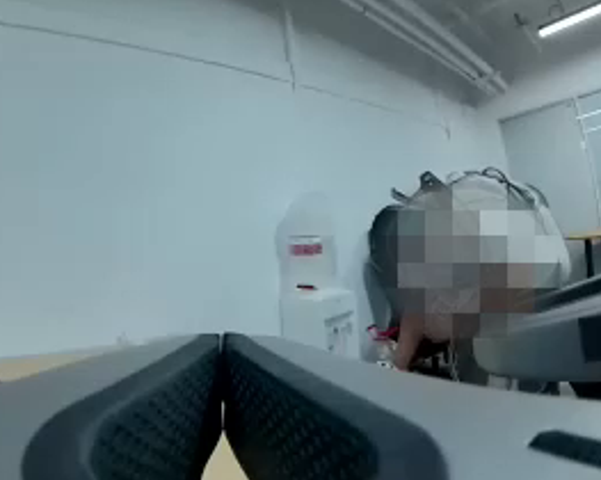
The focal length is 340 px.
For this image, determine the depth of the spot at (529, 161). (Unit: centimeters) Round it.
Close to 475 centimeters.
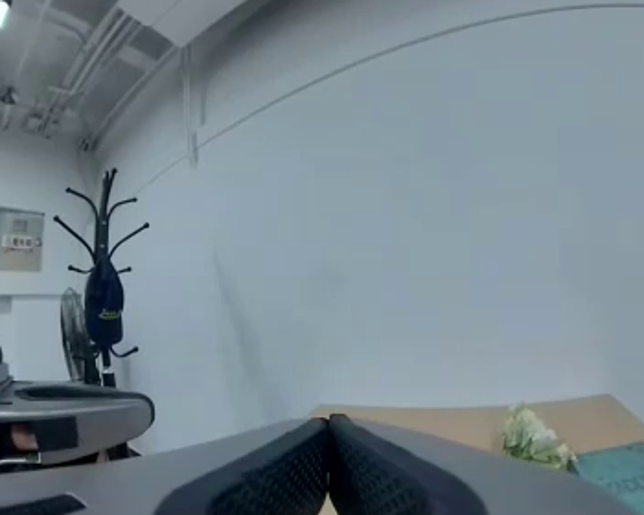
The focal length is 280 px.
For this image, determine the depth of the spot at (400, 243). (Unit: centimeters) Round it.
Close to 105 centimeters.
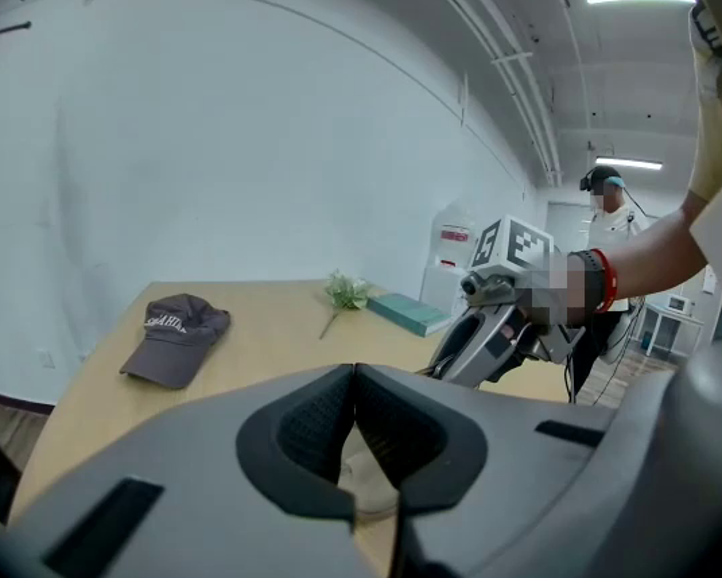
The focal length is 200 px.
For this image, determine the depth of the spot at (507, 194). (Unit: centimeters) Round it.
Close to 245 centimeters.
